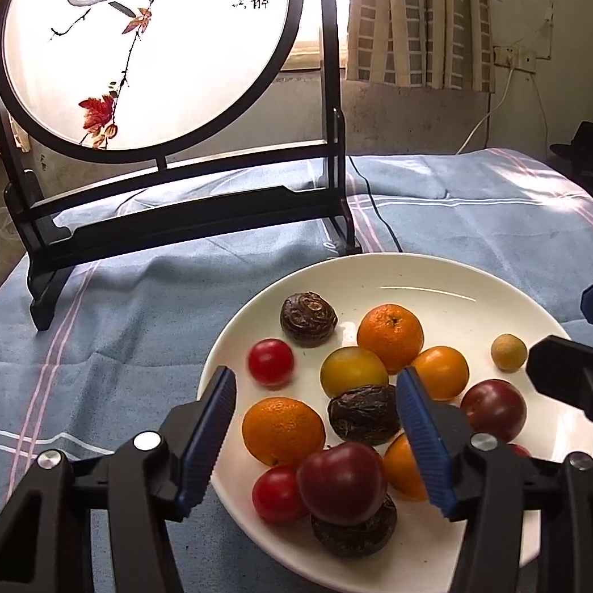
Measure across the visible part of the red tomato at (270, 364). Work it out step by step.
Real span: about 3.1 cm
Edge pixels: (247, 364), (294, 364)
Span in pixels = 294 - 247 = 47 px
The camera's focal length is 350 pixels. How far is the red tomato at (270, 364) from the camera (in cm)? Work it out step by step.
Distance = focal length * real span / span in pixels = 350 * 3.1 / 47 = 23.1 cm
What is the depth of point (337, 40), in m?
0.26
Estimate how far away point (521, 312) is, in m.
0.24
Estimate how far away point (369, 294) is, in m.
0.28
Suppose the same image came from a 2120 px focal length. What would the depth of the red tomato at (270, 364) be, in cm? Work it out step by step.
Distance = focal length * real span / span in pixels = 2120 * 3.1 / 47 = 139.8 cm
